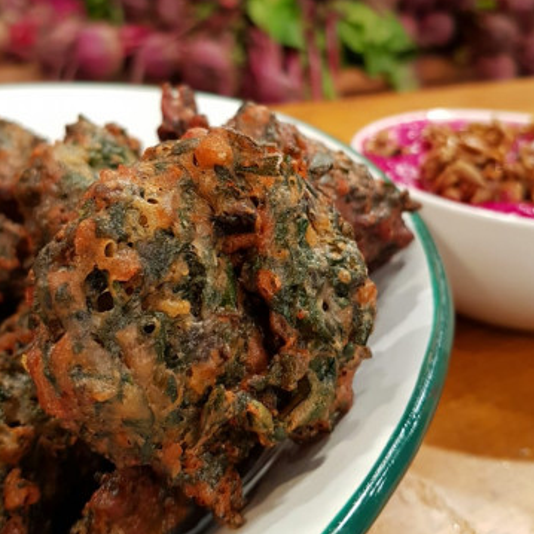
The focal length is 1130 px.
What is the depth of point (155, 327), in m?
0.22
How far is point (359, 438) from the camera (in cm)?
23.5
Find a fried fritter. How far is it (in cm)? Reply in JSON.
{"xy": [200, 313], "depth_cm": 22.7}
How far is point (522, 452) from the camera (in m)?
0.27
